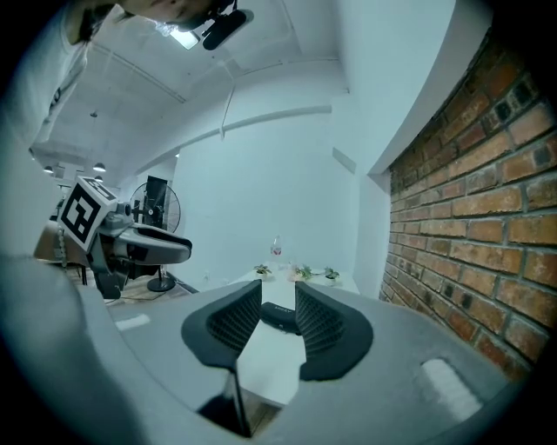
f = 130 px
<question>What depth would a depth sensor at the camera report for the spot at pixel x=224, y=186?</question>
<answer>50.8 inches</answer>
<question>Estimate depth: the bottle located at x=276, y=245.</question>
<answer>30.8 inches</answer>
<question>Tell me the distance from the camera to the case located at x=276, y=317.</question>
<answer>12.2 inches</answer>
